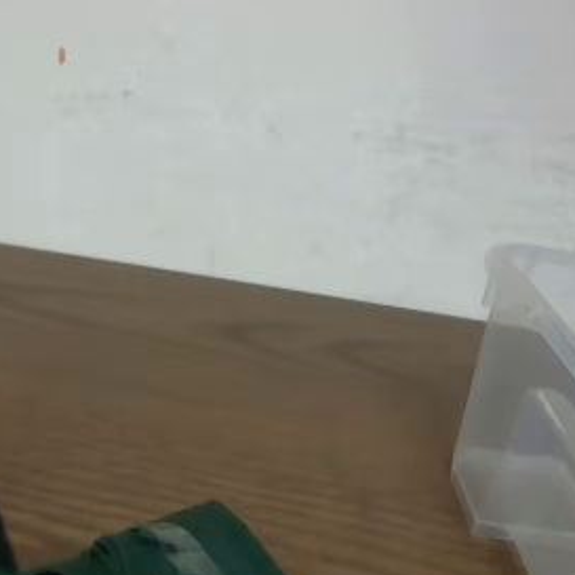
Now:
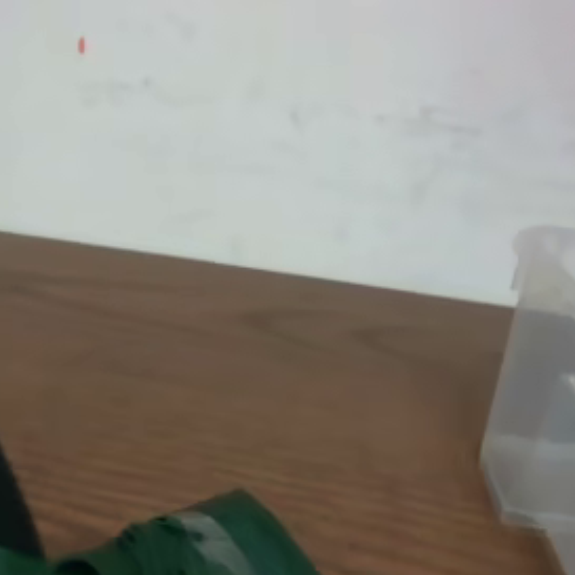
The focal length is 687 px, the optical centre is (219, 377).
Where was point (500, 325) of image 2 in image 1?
[471, 339]
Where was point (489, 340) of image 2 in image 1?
[461, 354]
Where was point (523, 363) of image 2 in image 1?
[493, 377]
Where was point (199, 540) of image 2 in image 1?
[172, 552]
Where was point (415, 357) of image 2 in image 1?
[390, 369]
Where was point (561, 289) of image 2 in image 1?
[529, 306]
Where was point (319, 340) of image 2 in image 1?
[294, 352]
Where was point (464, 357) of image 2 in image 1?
[437, 369]
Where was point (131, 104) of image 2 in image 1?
[110, 115]
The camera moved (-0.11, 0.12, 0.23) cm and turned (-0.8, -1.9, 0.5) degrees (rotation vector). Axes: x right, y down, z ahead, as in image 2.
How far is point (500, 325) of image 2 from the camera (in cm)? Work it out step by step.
Match in image 1: (471, 339)
Lens distortion: small
Corrected for the turn = (471, 339) rotated by (0.8, 1.9, -0.5) degrees = (497, 326)
Parallax in x = 497 − 500 = -3 px, too small to triangulate
Estimated depth ≈ 57.3 cm
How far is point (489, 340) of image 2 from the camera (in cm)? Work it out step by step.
Match in image 1: (461, 354)
Lens distortion: small
Corrected for the turn = (461, 354) rotated by (0.8, 1.9, -0.5) degrees = (487, 342)
Parallax in x = 487 − 489 = -2 px, too small to triangulate
Estimated depth ≈ 54.7 cm
